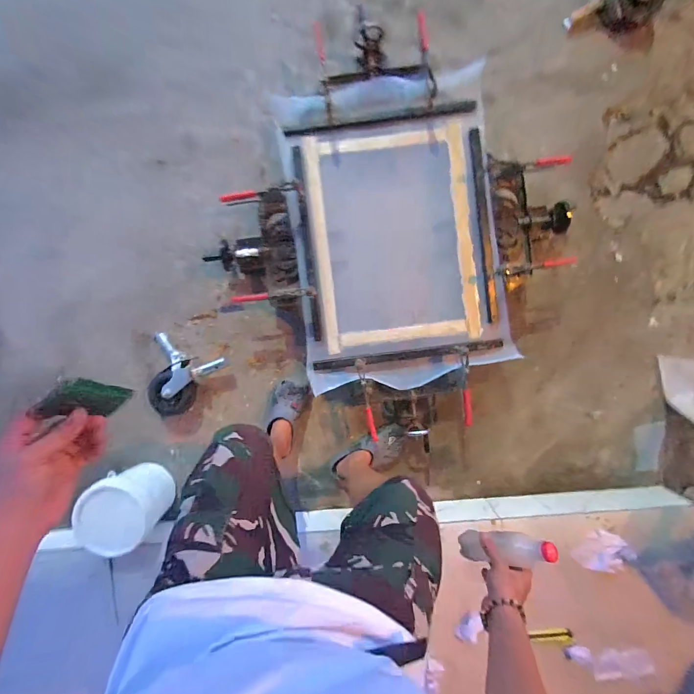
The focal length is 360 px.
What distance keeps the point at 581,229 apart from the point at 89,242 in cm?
175.4

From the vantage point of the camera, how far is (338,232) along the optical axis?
3.817 feet

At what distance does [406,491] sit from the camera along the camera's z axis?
728mm

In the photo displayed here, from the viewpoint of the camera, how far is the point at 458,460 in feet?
4.32

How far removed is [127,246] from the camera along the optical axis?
1.37 m

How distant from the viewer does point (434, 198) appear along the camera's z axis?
1.17 m

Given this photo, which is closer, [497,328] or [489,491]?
[497,328]

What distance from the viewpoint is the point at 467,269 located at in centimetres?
113.6

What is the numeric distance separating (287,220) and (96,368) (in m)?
0.84

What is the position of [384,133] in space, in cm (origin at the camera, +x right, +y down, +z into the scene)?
(11.7, -66.7, 112.1)

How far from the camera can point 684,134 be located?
3.879 ft

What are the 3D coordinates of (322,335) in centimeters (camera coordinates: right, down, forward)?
(-7.8, -3.6, 115.9)

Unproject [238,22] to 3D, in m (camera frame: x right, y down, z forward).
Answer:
(-0.351, -1.045, 1.158)

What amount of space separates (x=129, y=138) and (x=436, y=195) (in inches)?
48.24

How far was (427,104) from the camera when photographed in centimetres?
109.3

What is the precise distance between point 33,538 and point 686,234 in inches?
67.08

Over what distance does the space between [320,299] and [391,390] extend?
38.3 cm

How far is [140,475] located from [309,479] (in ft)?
1.85

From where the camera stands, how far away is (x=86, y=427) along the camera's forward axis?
39.3cm

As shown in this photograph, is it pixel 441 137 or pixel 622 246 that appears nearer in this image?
pixel 441 137
